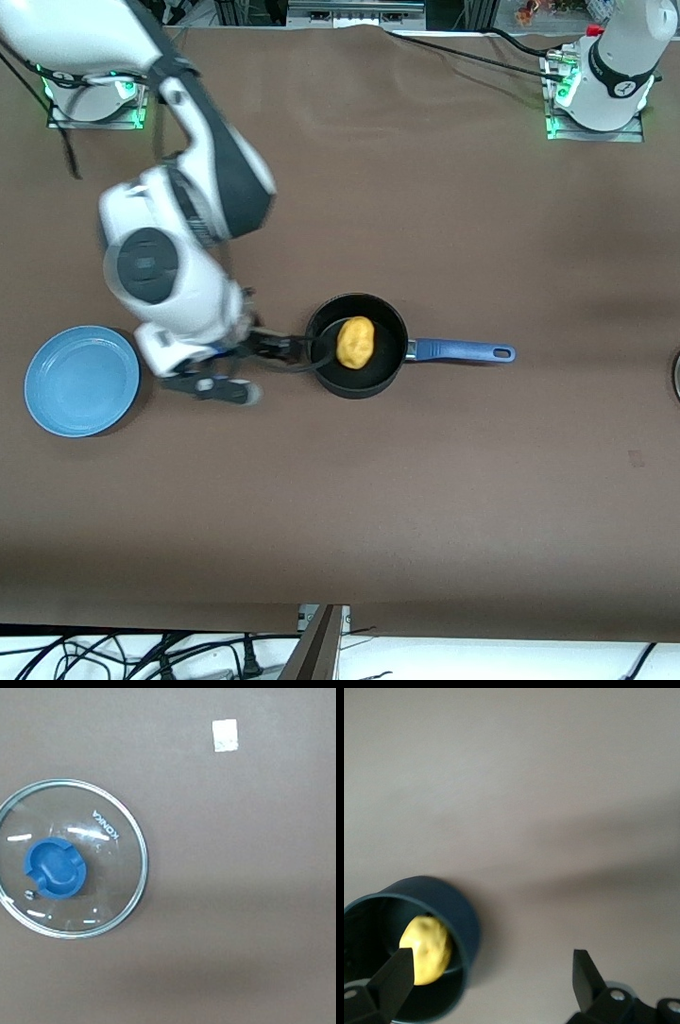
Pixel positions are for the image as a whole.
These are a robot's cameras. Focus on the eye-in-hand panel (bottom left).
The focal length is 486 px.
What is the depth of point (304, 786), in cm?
52.3
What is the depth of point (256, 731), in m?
0.507
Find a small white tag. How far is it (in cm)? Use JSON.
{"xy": [227, 734], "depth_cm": 50.7}
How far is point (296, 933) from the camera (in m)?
0.566
